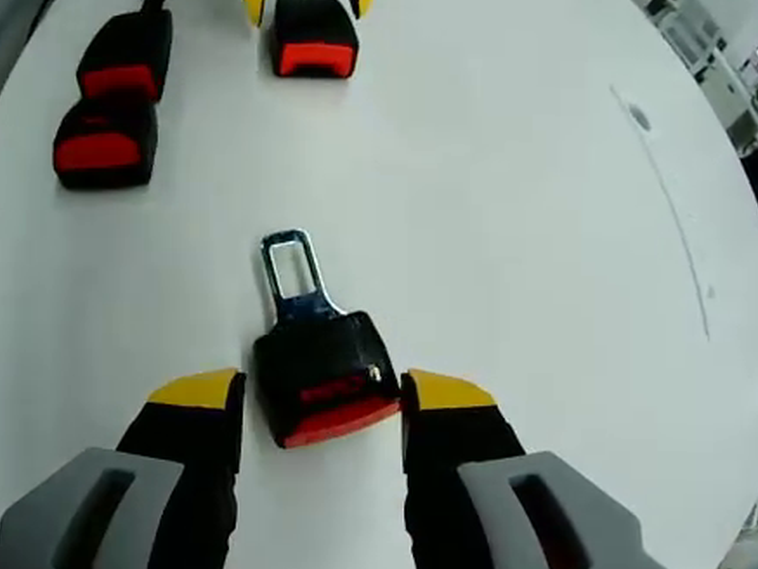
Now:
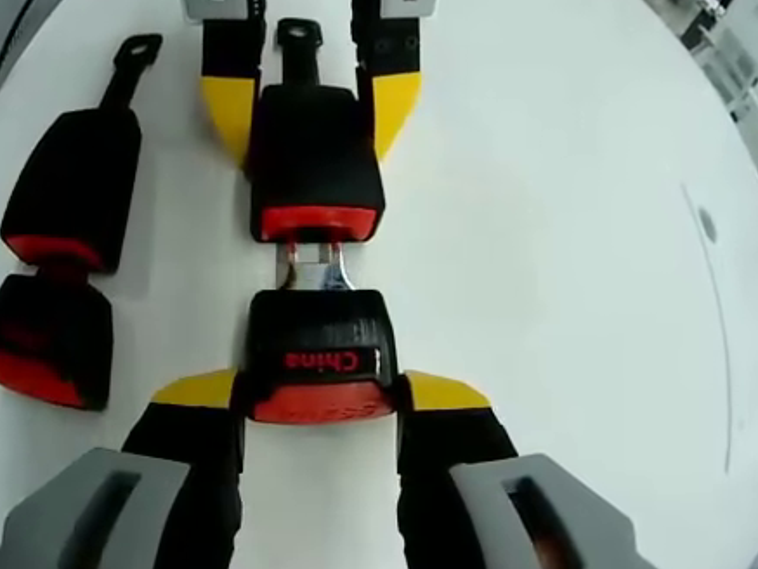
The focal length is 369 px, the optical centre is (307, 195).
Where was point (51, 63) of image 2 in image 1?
[85, 0]
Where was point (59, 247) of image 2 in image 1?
[124, 77]
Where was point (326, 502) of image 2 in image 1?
[323, 255]
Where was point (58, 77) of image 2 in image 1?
[93, 7]
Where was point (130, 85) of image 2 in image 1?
[157, 4]
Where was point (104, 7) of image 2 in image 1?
out of view
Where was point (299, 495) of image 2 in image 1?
[300, 248]
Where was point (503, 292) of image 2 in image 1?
[440, 119]
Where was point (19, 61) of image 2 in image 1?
[55, 2]
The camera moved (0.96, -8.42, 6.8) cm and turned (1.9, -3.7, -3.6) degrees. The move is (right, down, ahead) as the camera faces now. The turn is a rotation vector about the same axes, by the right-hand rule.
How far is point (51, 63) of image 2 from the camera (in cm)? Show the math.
In image 1: (85, 0)
Lens distortion: too large to triangulate
Depth ≈ 20.2 cm
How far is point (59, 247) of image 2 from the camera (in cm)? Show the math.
In image 1: (124, 77)
Lens distortion: too large to triangulate
Depth ≈ 11.9 cm
